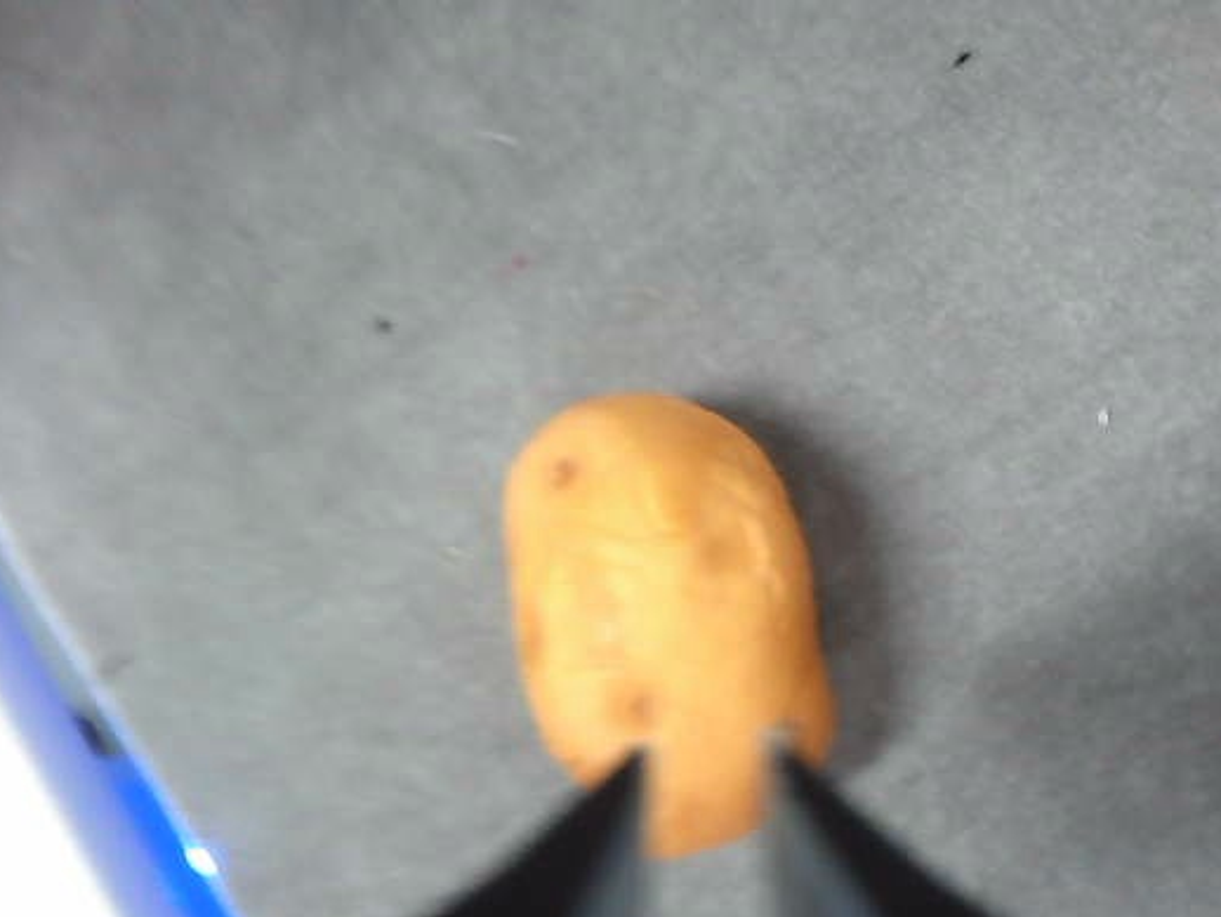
Prompt: Would you mind estimating how wide the potato is (centimeters)? Round it.
Response: To grasp the potato, the gripper must open about 6 centimetres.

Prompt: Can you estimate how long the potato is (centimeters)? Round it.
Response: The physical length of the potato comes to roughly 9 centimetres.

Prompt: From this vantage point, how far off is the potato (centimeters)? Round it.
Response: Seen from the camera, the potato lies at a depth of 19 centimetres.

